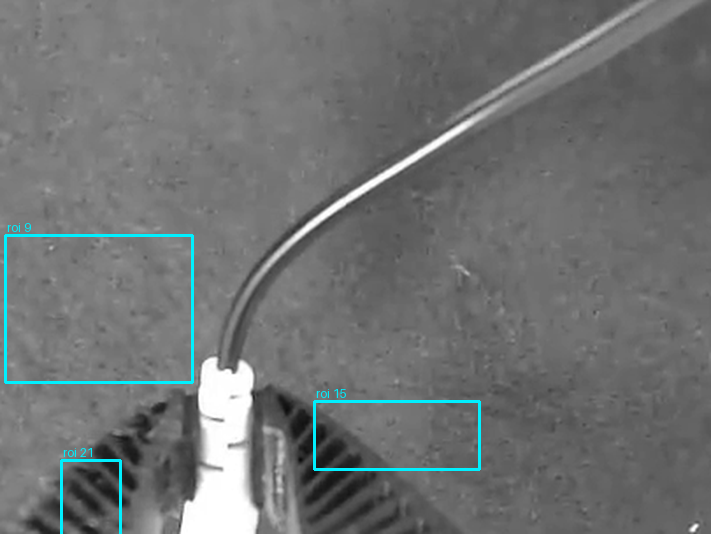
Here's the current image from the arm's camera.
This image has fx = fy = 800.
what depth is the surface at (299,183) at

170 mm

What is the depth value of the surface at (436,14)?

161 mm

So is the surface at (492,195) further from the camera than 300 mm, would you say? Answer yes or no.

no

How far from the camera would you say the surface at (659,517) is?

192 mm

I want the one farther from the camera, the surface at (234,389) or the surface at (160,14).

the surface at (160,14)

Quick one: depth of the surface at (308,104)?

166 mm

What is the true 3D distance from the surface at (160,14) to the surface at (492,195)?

77 mm

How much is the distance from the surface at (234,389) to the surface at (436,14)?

83 mm

